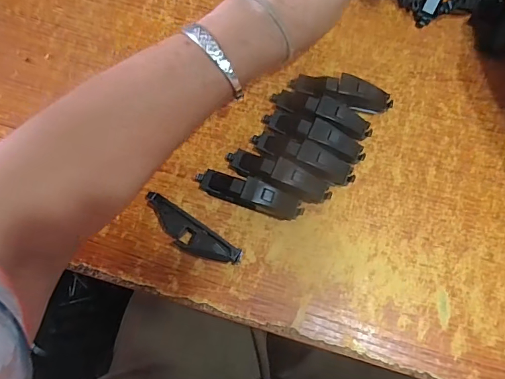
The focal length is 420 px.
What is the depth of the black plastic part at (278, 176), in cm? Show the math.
Edge pixels: (229, 154), (331, 196)
Real size ≈ 8.4 cm
Size in the image = √((331 − 229)² + (196 − 154)²) = 110 px
Depth = focal length × real size / size in the image = 420 × 8.4 / 110 = 32.1 cm
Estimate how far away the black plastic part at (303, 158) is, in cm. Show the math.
Edge pixels: (255, 135), (353, 181)
Real size ≈ 8.3 cm
Size in the image = √((353 − 255)² + (181 − 135)²) = 108 px
Depth = focal length × real size / size in the image = 420 × 8.3 / 108 = 32.3 cm
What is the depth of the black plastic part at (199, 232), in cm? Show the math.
Edge pixels: (145, 197), (239, 261)
Real size ≈ 8.3 cm
Size in the image = √((239 − 145)² + (261 − 197)²) = 114 px
Depth = focal length × real size / size in the image = 420 × 8.3 / 114 = 30.6 cm
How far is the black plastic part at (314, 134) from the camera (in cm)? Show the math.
Edge pixels: (265, 116), (364, 158)
Real size ≈ 8.4 cm
Size in the image = √((364 − 265)² + (158 − 116)²) = 108 px
Depth = focal length × real size / size in the image = 420 × 8.4 / 108 = 32.7 cm
